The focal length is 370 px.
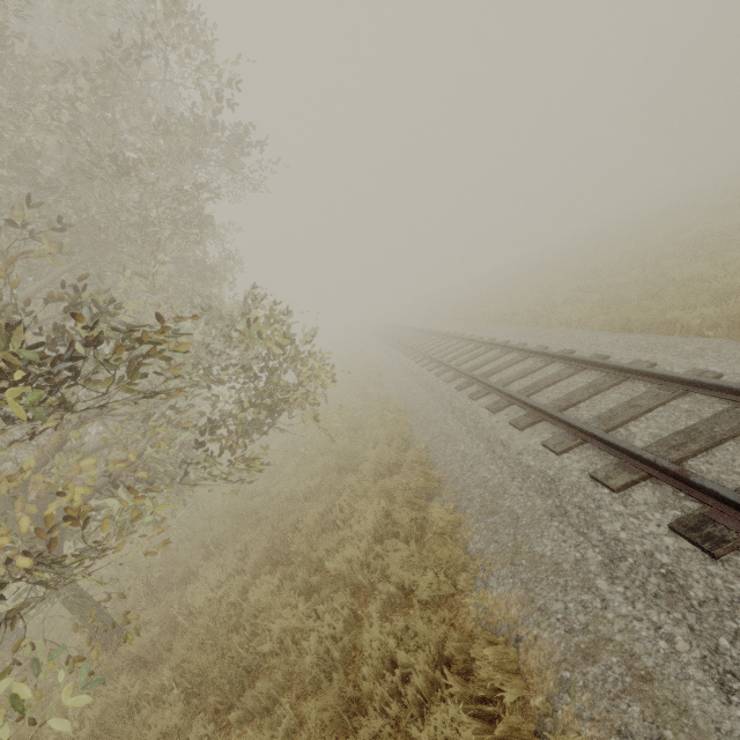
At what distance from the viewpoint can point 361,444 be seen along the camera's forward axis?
9992mm

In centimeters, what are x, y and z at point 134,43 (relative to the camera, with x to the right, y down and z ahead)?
(-393, -546, 618)

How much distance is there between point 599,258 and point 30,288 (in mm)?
23124

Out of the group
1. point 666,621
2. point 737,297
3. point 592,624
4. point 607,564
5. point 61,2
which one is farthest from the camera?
point 737,297

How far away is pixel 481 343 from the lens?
1246 cm

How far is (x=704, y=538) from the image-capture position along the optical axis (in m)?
3.04

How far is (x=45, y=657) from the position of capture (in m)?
2.72

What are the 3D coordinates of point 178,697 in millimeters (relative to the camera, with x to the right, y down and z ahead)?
(-2388, 4091, 4617)

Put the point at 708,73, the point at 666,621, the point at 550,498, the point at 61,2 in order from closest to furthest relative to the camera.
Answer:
1. the point at 666,621
2. the point at 550,498
3. the point at 61,2
4. the point at 708,73

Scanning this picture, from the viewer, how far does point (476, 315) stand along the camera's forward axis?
19.9m

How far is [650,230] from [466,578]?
939 inches

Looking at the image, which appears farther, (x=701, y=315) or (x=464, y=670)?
(x=701, y=315)

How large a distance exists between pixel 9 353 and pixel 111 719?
5182 millimetres

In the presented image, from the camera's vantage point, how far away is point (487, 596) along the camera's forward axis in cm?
395

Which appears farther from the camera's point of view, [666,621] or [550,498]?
[550,498]

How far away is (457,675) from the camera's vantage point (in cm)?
348

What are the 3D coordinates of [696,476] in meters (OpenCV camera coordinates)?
(3.01, 0.99, 3.41)

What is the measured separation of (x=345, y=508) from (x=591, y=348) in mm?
6262

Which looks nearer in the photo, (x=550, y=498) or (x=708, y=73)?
(x=550, y=498)

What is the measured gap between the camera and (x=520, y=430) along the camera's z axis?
609 centimetres

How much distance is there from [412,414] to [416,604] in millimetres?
5821
